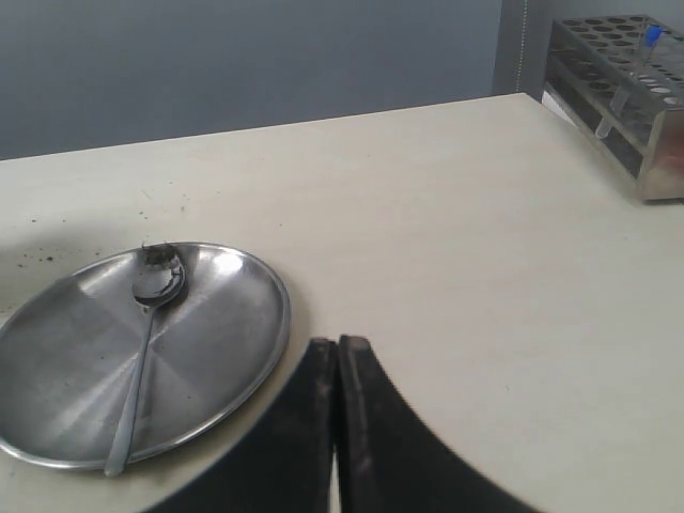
Question: how far away is the spot at (195, 389) from the camera in this shot
Answer in centimetres. No need to be exact. Don't use digits.
Answer: Thirty-three centimetres.

Question: Measured from the camera, is the spot at (363, 408) farther than the spot at (257, 206)?
Answer: No.

Question: What's the range from the camera to the spot at (608, 294)? Answer in centimetres. No need to be exact. Don't use digits.
Answer: Thirty-nine centimetres.

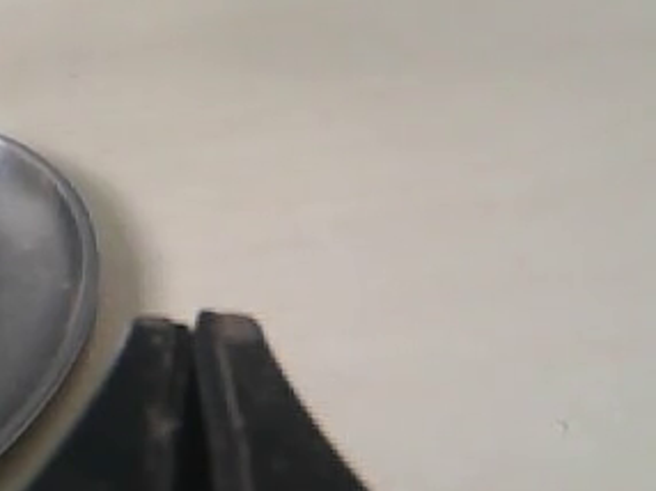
Question: how far away is the spot at (159, 131) from the camera in this shot
Answer in centimetres. No need to be exact. Don't use digits.
Answer: Forty-four centimetres.

Question: Measured from the camera, is the spot at (168, 478) farther than the spot at (297, 182)?
Answer: No.

Question: What's the range from the camera to the spot at (99, 425)? Answer in centimetres. No need to be exact. Don't use digits.
Answer: Nine centimetres.

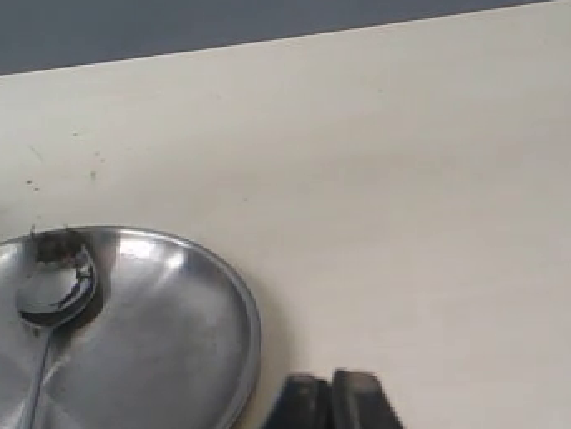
Question: how far away is the spot at (80, 120) from the camera in this shot
Answer in centimetres. No need to be exact. Don't use digits.
Answer: Fifty-nine centimetres.

Question: Measured from the camera, is the spot at (25, 135) farther than the spot at (67, 321)?
Answer: Yes.

Question: What's the range from the camera to the spot at (395, 98)? Answer in centimetres. No need to be exact. Don't use digits.
Answer: Fifty-seven centimetres.

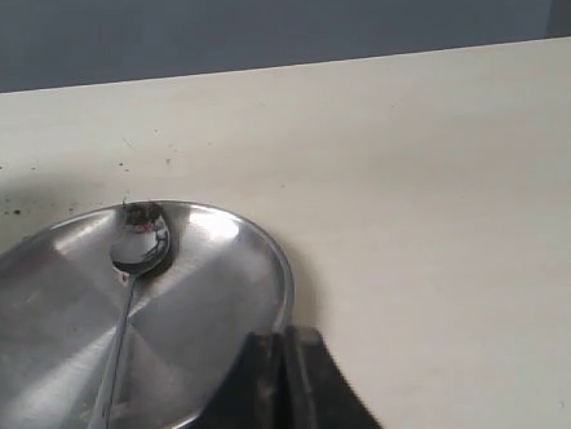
Question: how far away is the spot at (114, 91) from the camera in this shot
Answer in centimetres. No need to be exact. Don't use digits.
Answer: Sixty-five centimetres.

Question: Measured from the camera, is the spot at (262, 51) farther than the spot at (345, 339)?
Answer: Yes.

Question: What's the range from the camera to the spot at (229, 229)? Answer in centimetres. No need to be exact. Don't use digits.
Answer: Forty-two centimetres.

